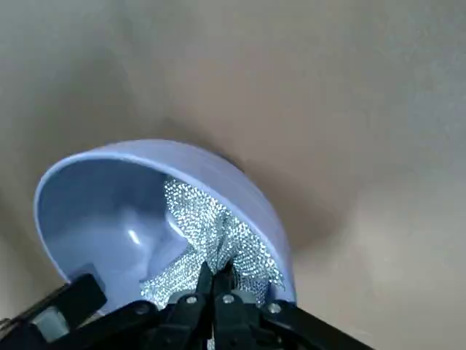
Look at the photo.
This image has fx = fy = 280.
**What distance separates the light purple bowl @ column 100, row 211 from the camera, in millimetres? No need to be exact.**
166 mm

